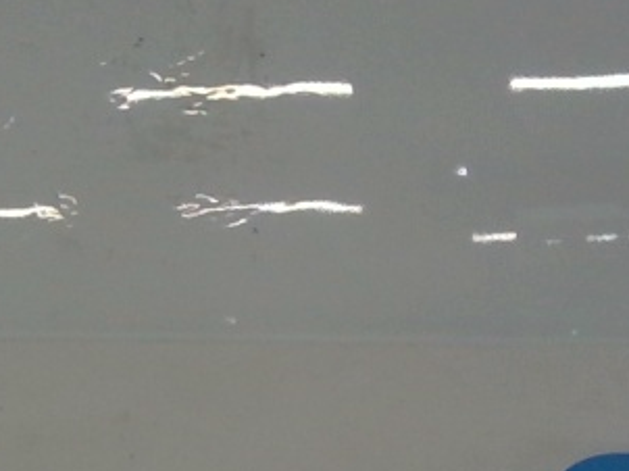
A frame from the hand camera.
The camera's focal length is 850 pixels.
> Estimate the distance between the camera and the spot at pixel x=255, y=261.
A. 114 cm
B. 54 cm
B. 54 cm
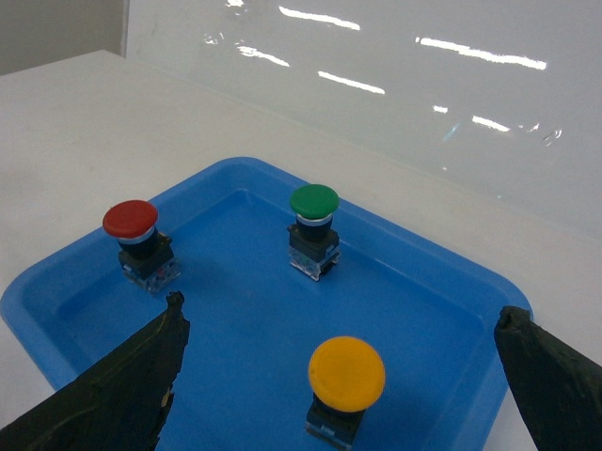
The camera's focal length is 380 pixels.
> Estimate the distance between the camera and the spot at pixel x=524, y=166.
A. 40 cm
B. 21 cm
A. 40 cm
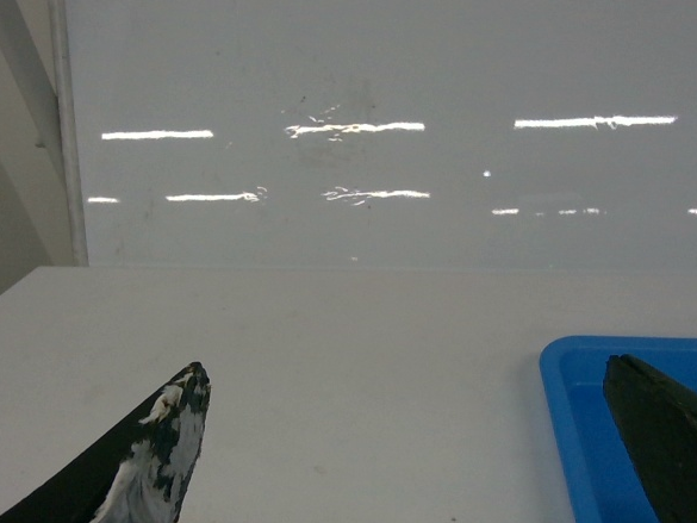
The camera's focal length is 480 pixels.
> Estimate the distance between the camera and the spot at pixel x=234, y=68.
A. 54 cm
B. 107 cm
A. 54 cm
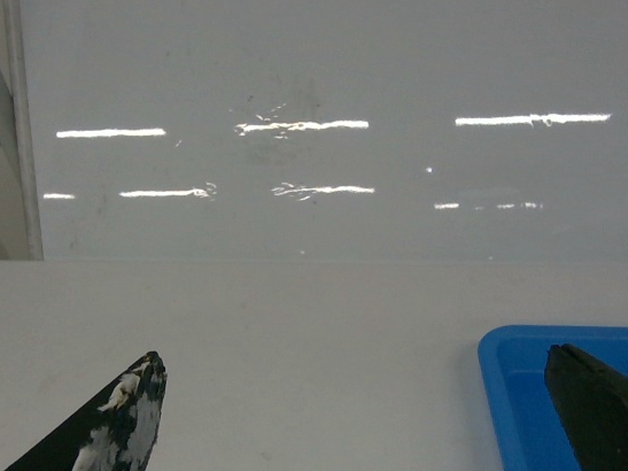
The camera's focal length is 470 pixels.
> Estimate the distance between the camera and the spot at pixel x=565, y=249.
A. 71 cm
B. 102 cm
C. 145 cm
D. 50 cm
D. 50 cm
